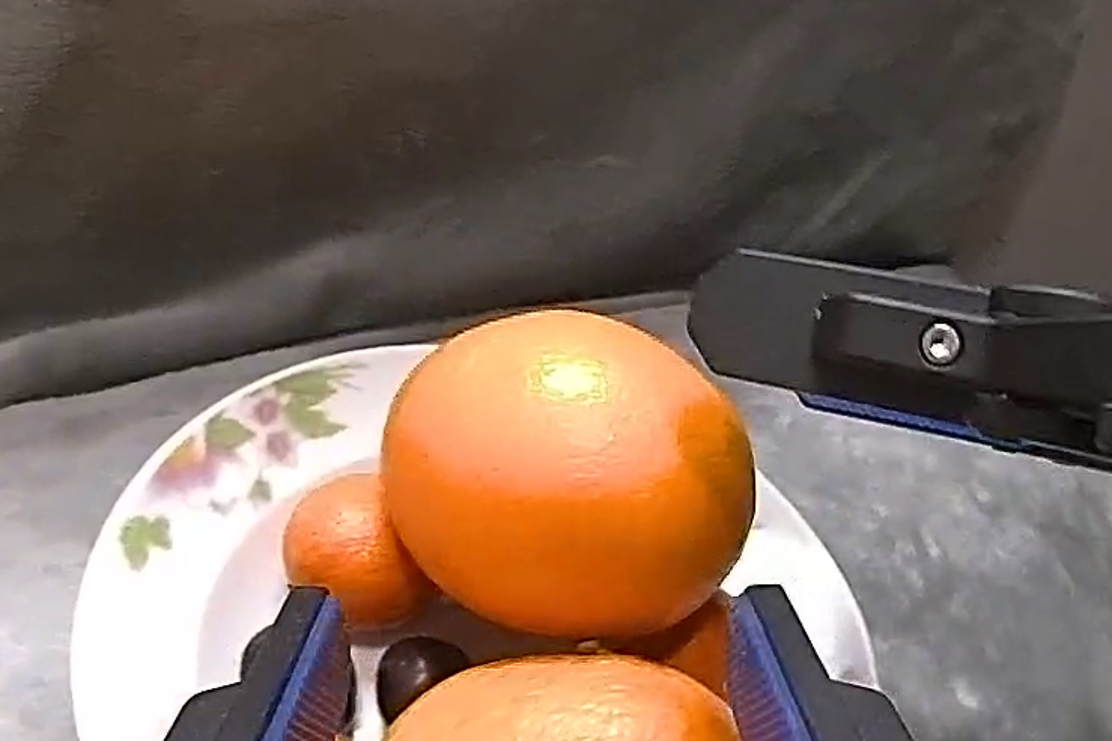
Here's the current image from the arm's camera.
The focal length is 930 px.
What horizontal direction, left or right, takes the tiny orange fruit at (x=336, y=539) to the big orange at (x=571, y=479) in this picture?
right
For a robot that picked up the flowered plate at (x=185, y=567), which way would it carry it to reach the big orange at (x=571, y=479), left or right in the frame?
right
Can you tell me if the big orange at (x=571, y=479) is too wide for a gripper that opens to 9.8cm?
no
